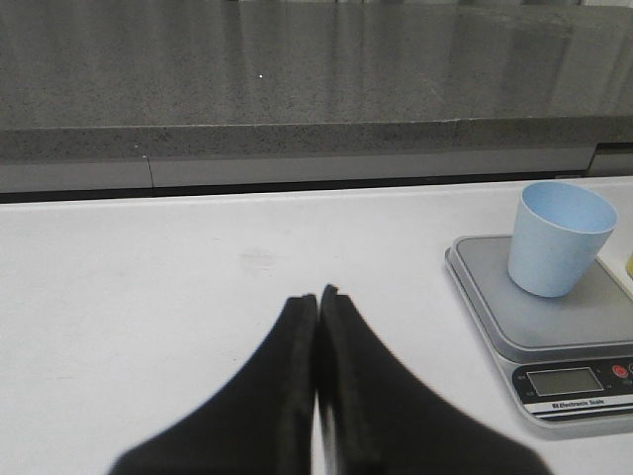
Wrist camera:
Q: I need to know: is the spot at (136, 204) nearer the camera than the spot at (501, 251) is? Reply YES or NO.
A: NO
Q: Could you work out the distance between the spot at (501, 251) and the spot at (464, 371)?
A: approximately 5.3 in
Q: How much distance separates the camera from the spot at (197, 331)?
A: approximately 17.1 in
